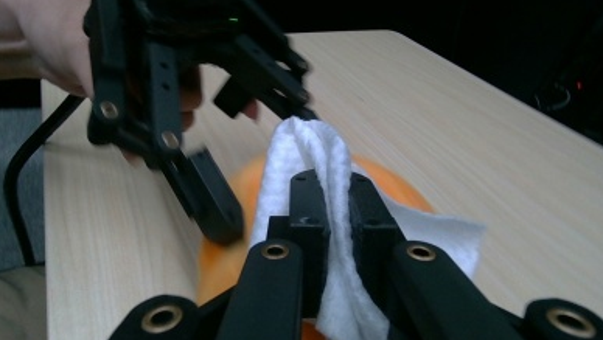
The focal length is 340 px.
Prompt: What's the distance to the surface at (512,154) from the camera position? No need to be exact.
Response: 40 centimetres

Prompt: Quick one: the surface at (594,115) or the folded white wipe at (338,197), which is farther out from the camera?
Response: the surface at (594,115)

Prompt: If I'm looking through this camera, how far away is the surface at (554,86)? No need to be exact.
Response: 162 centimetres

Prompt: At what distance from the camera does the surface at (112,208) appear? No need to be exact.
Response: 25 centimetres

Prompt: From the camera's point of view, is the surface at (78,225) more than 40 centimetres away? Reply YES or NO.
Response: NO

